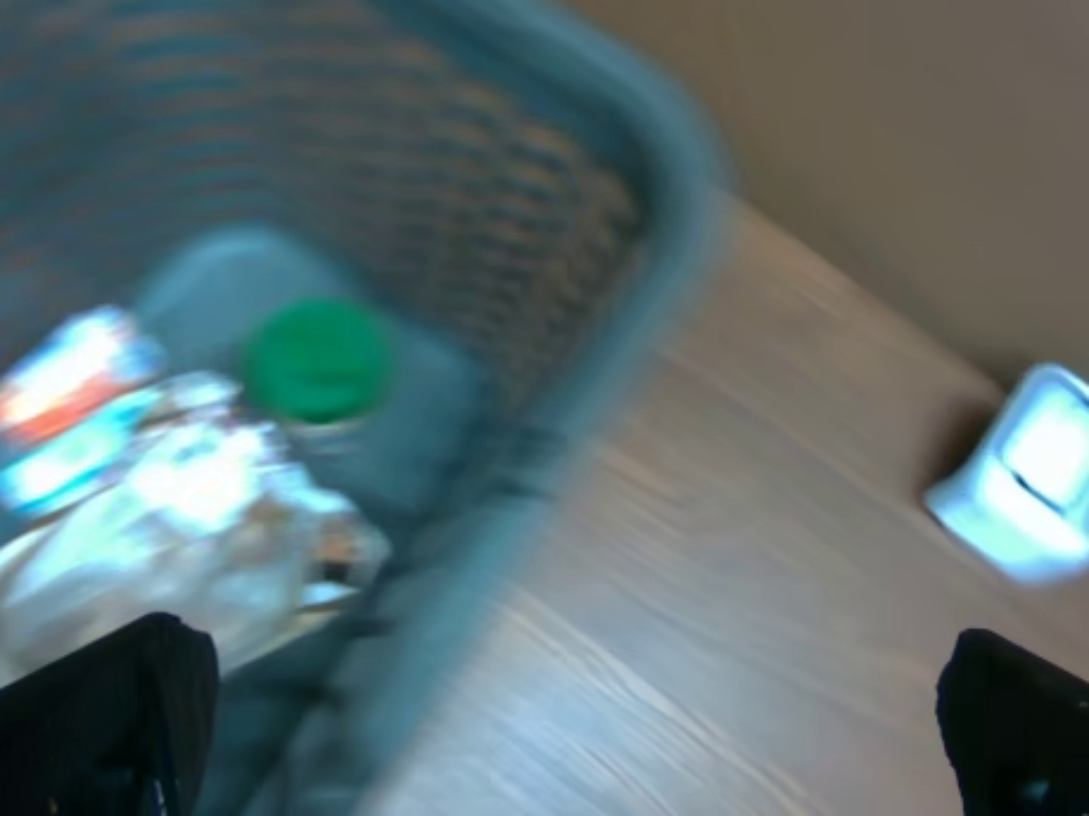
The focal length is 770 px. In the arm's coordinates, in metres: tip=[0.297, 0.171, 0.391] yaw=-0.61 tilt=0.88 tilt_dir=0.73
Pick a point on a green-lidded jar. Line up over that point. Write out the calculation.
Green-lidded jar: at (321, 349)
Where the gripper would land: (435, 688)
Offset right in the image ≈ -0.054 m
Offset up in the image ≈ 0.168 m
Image right, in the arm's axes = (cos(yaw), sin(yaw)) = (cos(-0.61), sin(-0.61)) = (0.820, -0.573)
Image up, in the arm's axes = (-sin(yaw), cos(yaw)) = (0.573, 0.820)
Move = offset right · image right + offset up · image up = -0.054 · (0.820, -0.573) + 0.168 · (0.573, 0.820) = (0.052, 0.169) m
Goal = tip + move = (0.297, 0.171) + (0.052, 0.169) = (0.349, 0.340) m
Length of the move = √(0.052² + 0.169²) = 0.177 m
Lined up before moving (within 0.02 m)? 0.177 ≥ 0.02, so no
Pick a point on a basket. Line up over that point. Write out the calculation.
Basket: at (200, 143)
Where the gripper would land: (435, 688)
Offset right in the image ≈ -0.134 m
Offset up in the image ≈ 0.282 m
Image right, in the arm's axes = (cos(yaw), sin(yaw)) = (cos(-0.61), sin(-0.61)) = (0.820, -0.573)
Image up, in the arm's axes = (-sin(yaw), cos(yaw)) = (0.573, 0.820)
Move = offset right · image right + offset up · image up = -0.134 · (0.820, -0.573) + 0.282 · (0.573, 0.820) = (0.052, 0.308) m
Goal = tip + move = (0.297, 0.171) + (0.052, 0.308) = (0.349, 0.479) m
Length of the move = √(0.052² + 0.308²) = 0.312 m
Lined up before moving (within 0.02 m)? 0.312 ≥ 0.02, so no
